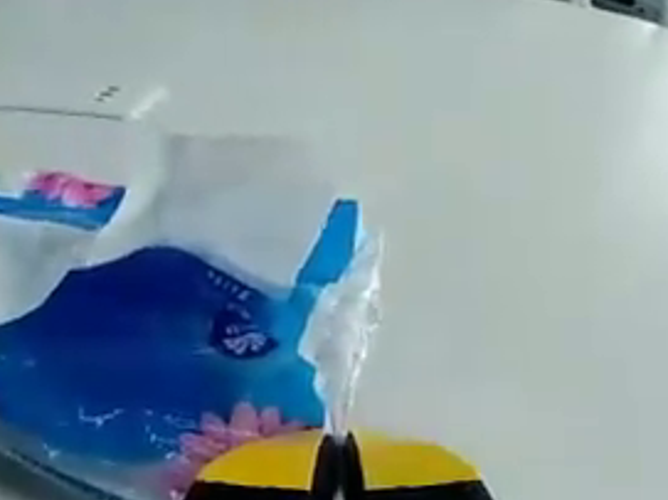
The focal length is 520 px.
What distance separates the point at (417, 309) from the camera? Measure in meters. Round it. around 0.20m
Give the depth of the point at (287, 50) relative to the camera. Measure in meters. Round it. around 0.44m
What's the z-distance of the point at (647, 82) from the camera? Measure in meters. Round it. around 0.45m
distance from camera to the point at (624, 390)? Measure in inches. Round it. around 7in
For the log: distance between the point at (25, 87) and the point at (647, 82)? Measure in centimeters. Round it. around 60cm
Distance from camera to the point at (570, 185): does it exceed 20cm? yes
